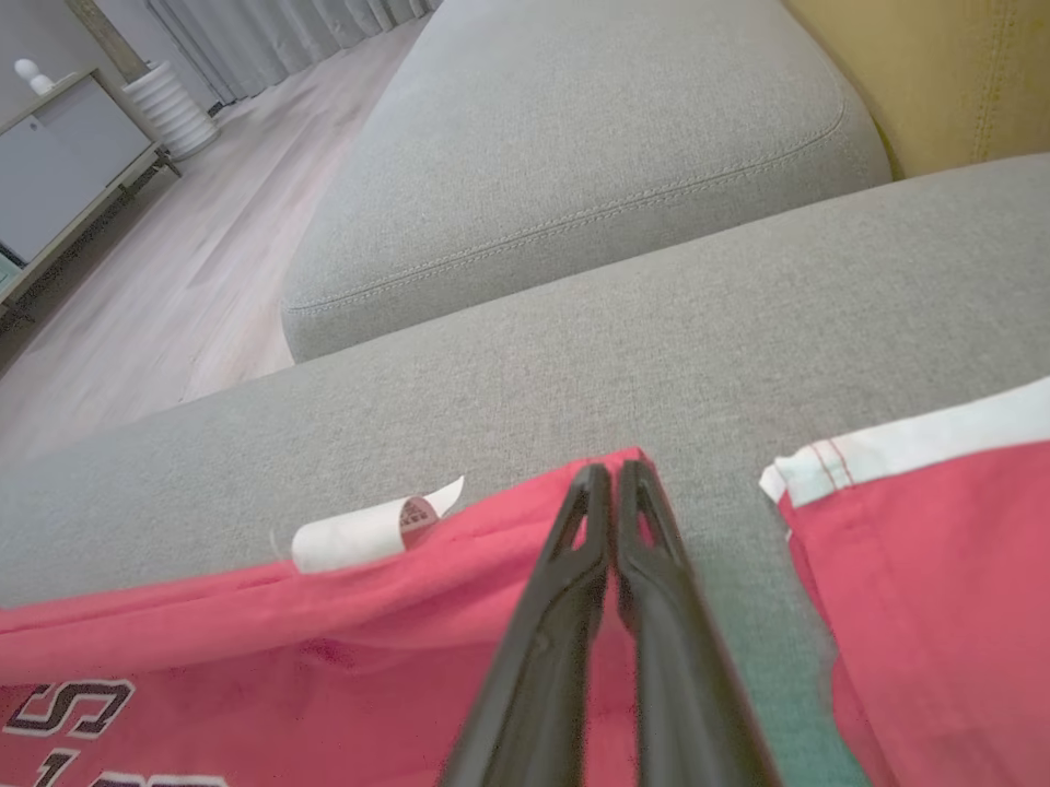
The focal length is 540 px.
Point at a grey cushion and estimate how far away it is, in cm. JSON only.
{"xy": [588, 132], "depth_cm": 43.6}
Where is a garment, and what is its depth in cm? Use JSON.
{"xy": [258, 676], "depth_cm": 16.6}
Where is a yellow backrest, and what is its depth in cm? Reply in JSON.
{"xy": [992, 78], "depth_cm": 32.0}
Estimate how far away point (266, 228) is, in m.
1.61
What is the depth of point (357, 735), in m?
0.16
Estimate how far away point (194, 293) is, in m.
1.49
